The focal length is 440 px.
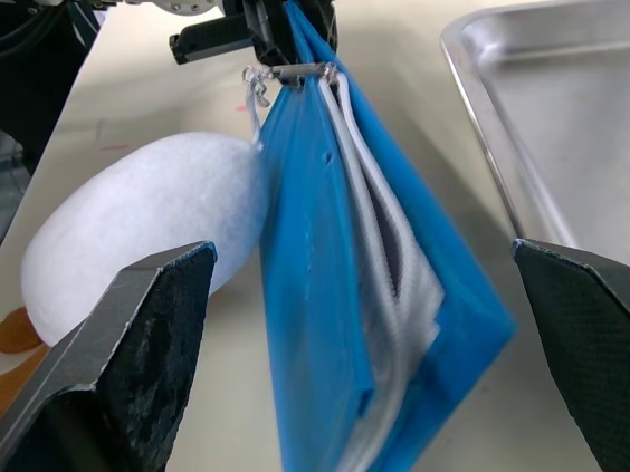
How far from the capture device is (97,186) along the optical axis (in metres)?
0.132

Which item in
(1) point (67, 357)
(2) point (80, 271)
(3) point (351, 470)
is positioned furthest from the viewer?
(2) point (80, 271)

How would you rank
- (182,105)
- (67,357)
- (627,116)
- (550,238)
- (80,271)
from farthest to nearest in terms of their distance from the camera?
(182,105)
(627,116)
(550,238)
(80,271)
(67,357)

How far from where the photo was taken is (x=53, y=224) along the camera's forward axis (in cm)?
13.4

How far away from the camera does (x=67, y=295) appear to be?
0.127 meters

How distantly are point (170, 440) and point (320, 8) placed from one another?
0.189m

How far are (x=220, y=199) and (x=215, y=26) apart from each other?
118 mm

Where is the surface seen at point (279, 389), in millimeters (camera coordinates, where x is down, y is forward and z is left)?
(45, 128, 10)

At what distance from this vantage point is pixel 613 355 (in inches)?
2.60

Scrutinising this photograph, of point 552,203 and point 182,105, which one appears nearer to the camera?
point 552,203

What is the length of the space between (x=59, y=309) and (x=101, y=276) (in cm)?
1.6

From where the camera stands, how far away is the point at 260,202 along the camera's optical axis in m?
0.151

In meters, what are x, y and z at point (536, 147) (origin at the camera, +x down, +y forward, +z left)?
(-0.041, 0.201, -0.104)

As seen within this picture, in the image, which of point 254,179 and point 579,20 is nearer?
point 254,179

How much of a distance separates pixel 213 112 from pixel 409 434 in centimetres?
23.7

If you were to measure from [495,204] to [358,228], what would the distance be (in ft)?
0.373

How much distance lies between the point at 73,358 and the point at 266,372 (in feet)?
0.303

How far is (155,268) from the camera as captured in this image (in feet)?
0.237

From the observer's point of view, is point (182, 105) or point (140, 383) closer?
point (140, 383)

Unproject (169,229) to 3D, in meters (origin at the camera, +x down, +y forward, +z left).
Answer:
(-0.002, 0.131, 0.043)

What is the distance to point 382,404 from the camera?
7.4 centimetres

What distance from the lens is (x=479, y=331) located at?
0.227ft

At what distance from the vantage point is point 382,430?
7.6 centimetres
